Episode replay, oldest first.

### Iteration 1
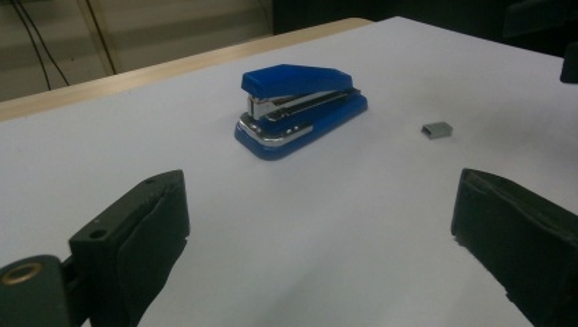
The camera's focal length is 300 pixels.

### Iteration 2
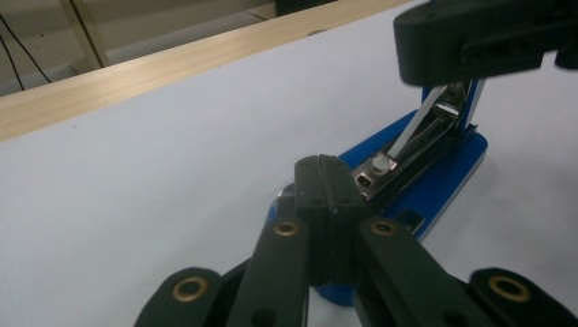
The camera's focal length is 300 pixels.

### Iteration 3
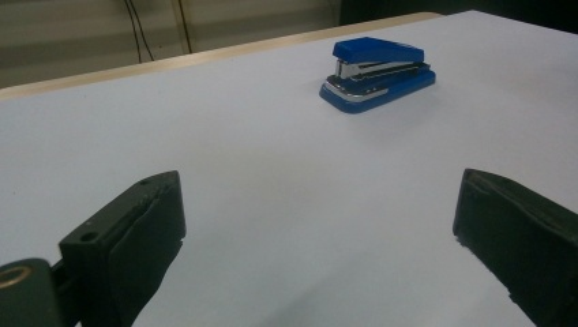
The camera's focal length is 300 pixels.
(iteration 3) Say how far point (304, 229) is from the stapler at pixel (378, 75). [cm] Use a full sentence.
The distance of point (304, 229) from the stapler at pixel (378, 75) is about 18.9 centimetres.
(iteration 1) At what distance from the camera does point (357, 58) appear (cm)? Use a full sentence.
The camera sees point (357, 58) at a depth of 40.5 centimetres.
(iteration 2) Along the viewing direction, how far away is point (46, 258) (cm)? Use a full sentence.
Seen from the camera, point (46, 258) lies at a depth of 12.5 centimetres.
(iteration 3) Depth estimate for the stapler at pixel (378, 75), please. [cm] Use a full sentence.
The distance between the lens and the stapler at pixel (378, 75) is 29.6 centimetres.
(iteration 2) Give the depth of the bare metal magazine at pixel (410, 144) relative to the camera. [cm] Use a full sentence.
In camera coordinates, the bare metal magazine at pixel (410, 144) has a depth of 13.4 centimetres.
